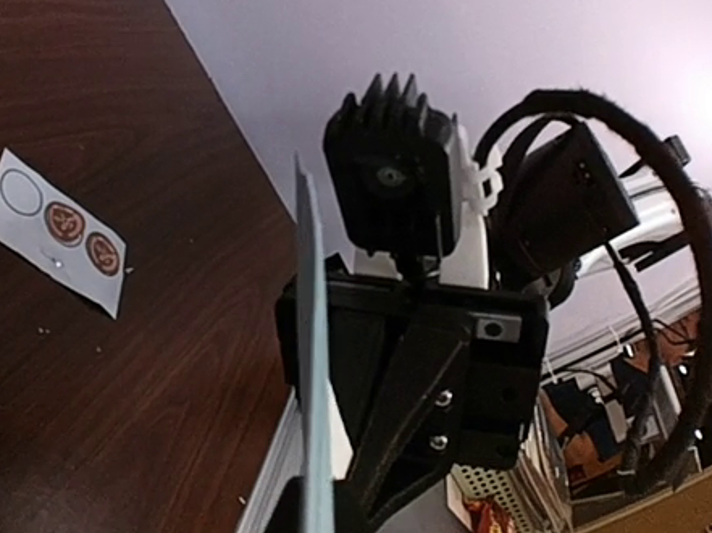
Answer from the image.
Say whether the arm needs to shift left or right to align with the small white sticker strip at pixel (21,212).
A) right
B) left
B
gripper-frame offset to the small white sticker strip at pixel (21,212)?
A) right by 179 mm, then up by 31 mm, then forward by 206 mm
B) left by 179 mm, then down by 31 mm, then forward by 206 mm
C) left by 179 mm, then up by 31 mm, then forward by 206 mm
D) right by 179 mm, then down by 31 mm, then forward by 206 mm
B
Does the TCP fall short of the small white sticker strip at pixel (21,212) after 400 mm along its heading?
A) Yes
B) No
B
